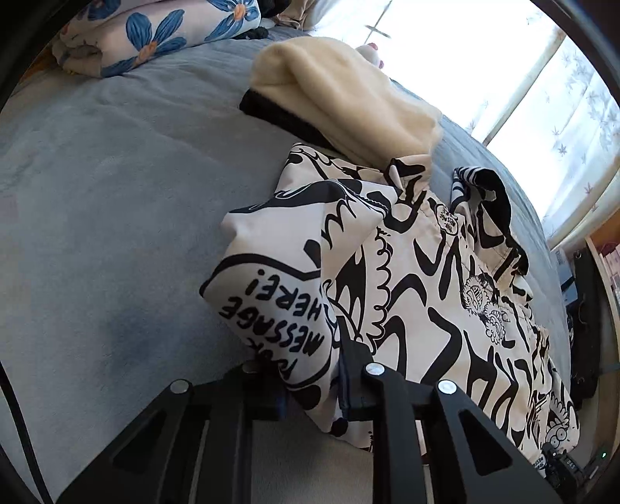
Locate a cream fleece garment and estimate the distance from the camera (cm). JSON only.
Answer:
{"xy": [341, 97], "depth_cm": 21.9}

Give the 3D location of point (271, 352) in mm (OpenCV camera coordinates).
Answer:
(-11, 26, 66)

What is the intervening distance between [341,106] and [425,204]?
147mm

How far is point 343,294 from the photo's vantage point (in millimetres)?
151

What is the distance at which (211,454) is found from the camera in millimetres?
39

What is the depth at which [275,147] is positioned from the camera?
0.802 feet

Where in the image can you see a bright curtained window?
(484, 58)

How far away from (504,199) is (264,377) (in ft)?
1.451

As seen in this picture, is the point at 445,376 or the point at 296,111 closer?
the point at 445,376

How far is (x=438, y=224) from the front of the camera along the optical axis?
0.253 metres

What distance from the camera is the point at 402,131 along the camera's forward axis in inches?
9.10

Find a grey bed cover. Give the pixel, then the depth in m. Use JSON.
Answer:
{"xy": [116, 193], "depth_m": 0.145}

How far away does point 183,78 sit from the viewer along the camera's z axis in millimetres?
267

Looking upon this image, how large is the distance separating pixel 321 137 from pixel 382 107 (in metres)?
0.087

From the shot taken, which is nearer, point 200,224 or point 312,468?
point 312,468

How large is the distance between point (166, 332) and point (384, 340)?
0.141 m

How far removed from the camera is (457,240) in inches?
10.28

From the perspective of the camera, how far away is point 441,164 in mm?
396

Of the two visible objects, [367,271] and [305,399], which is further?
[367,271]

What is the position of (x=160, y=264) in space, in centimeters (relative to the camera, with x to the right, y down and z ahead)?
(-10.0, 0.1, 13.9)
